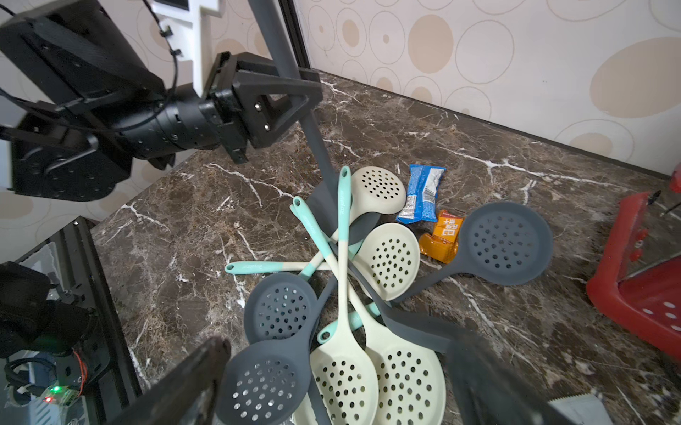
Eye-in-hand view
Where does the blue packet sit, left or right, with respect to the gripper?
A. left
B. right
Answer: B.
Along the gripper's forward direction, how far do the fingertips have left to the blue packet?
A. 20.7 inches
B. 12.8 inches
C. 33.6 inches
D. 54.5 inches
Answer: B.
